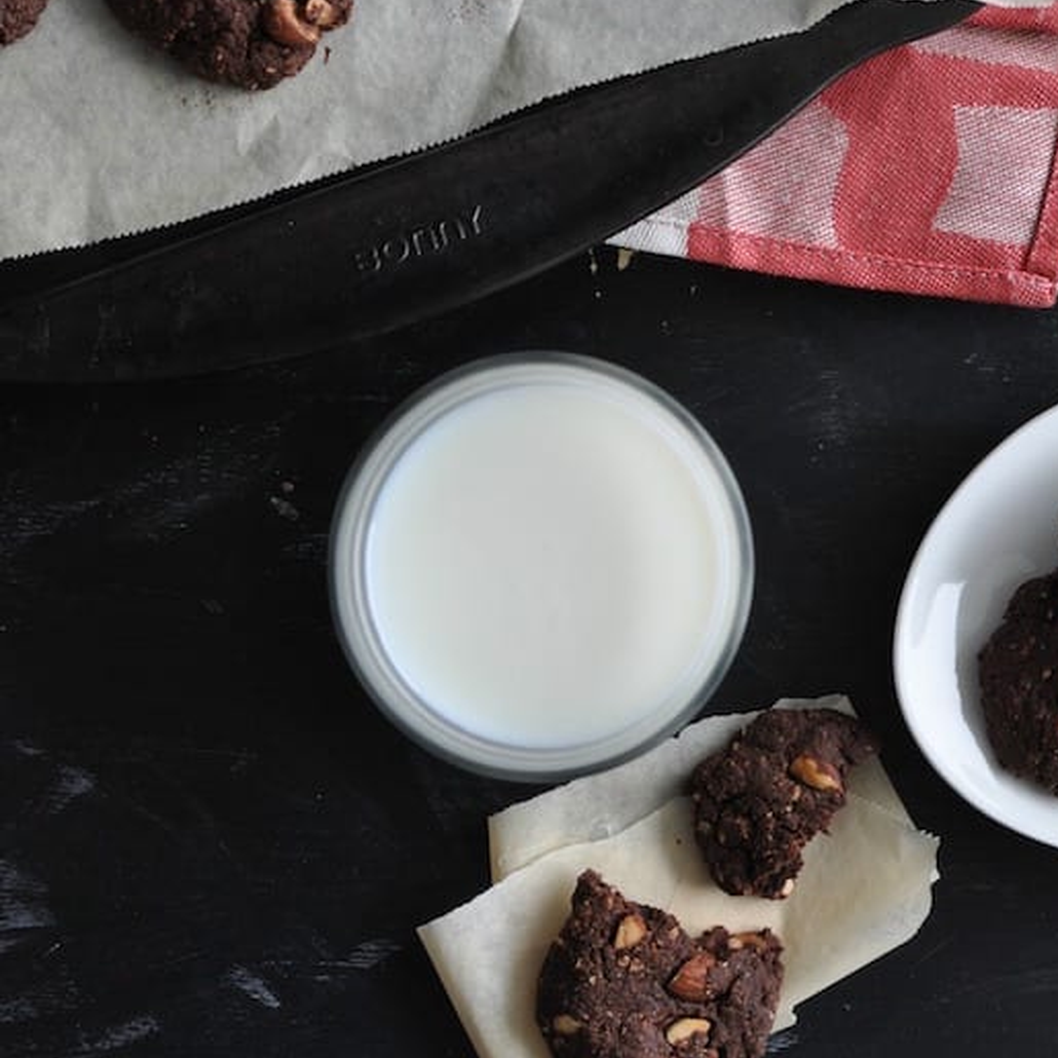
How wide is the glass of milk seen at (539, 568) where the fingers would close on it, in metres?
0.093 metres or so.
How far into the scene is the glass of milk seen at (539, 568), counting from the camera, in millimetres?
It's 601 millimetres away.
